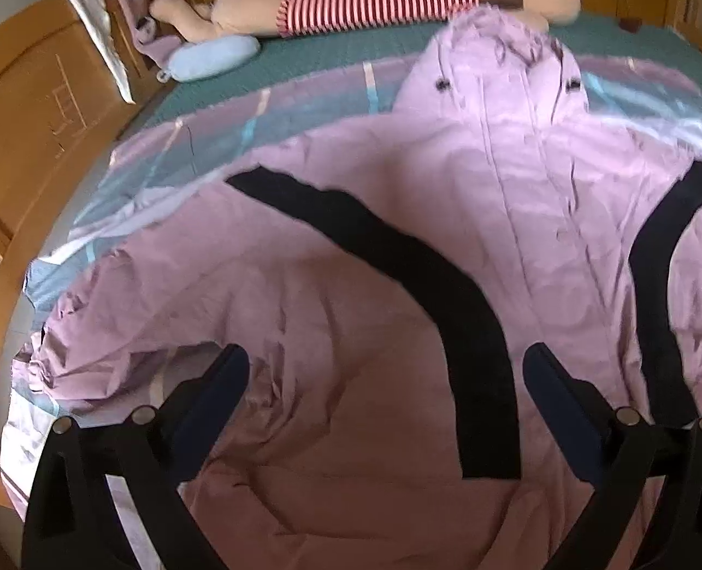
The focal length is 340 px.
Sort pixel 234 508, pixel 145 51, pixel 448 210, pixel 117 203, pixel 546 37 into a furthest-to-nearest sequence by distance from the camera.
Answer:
pixel 145 51
pixel 117 203
pixel 546 37
pixel 448 210
pixel 234 508

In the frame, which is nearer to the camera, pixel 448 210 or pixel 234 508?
pixel 234 508

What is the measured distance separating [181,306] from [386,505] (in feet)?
0.688

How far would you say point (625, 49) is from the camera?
19.77 inches

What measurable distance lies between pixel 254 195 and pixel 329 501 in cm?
28.1

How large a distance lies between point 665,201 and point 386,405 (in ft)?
1.142

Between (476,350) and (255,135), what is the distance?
0.448 meters

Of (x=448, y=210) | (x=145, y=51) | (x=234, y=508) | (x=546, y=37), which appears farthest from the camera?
(x=145, y=51)

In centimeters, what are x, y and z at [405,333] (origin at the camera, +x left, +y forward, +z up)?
(-3.9, 23.7, -3.5)

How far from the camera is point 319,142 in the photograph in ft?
1.184

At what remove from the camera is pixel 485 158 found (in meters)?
0.315

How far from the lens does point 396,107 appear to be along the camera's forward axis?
38.6cm

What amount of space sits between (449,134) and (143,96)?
2.713 feet

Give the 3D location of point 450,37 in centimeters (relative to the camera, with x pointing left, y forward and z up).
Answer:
(-13.2, 35.7, 34.2)

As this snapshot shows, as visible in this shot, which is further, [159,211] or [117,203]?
[117,203]

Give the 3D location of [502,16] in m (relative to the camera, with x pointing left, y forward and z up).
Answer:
(-0.268, 0.418, 0.490)

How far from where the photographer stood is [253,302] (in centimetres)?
25.1

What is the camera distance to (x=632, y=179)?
25.6 centimetres

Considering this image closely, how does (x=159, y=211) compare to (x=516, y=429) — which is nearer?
(x=516, y=429)

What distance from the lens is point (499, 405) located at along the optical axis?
7.50 inches

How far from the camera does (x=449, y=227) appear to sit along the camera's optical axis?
280 millimetres

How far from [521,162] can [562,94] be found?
5.40 inches

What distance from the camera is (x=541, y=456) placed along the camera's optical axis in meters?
0.163
